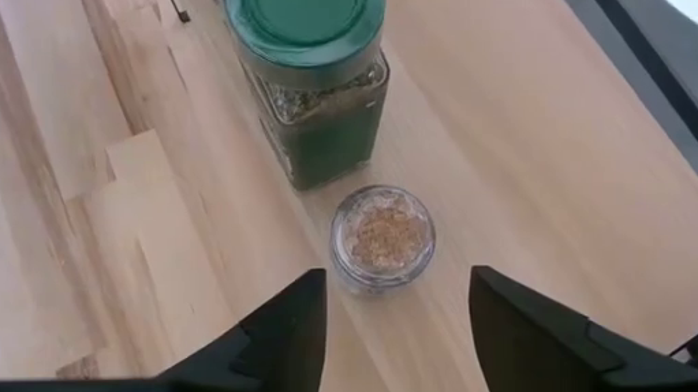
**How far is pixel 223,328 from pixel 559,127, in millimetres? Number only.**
274

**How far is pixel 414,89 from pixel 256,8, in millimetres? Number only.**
132

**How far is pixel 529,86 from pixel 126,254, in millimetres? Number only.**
318

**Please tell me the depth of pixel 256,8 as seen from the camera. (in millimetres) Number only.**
125

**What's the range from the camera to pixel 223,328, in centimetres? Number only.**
34.4

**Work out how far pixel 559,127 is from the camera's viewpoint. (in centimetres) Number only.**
23.9

